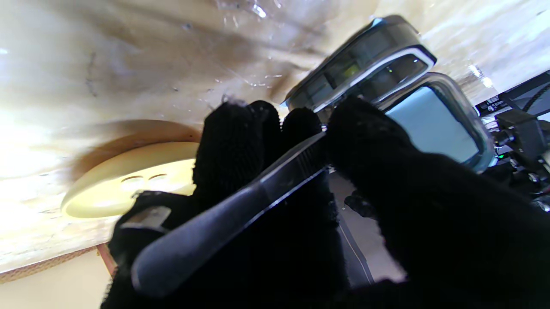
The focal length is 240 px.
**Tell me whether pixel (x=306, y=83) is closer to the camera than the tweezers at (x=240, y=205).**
No.

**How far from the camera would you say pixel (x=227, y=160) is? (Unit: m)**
0.076m.

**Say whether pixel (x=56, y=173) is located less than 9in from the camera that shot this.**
Yes.

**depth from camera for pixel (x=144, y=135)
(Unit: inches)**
4.8in.

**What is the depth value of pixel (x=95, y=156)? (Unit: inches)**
4.8in.

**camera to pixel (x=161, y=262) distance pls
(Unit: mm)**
55mm.

